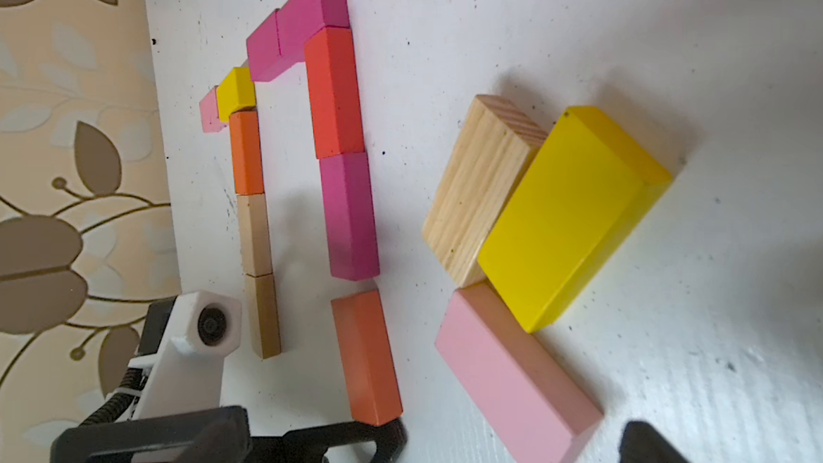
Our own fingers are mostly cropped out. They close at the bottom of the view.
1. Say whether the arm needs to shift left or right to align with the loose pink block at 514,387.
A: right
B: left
A
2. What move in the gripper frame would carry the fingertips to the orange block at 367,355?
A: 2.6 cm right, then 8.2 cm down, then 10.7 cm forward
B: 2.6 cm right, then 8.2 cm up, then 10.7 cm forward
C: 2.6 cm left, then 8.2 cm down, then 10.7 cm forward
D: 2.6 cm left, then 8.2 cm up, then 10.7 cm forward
C
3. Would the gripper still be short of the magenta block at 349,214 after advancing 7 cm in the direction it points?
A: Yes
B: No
A
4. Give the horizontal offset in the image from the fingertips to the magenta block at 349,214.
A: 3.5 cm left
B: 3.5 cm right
A
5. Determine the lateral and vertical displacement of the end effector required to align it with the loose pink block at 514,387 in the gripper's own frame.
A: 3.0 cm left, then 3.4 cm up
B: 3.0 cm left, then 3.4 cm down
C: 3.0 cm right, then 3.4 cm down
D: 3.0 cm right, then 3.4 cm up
C
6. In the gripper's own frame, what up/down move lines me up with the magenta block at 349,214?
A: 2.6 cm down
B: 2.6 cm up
A
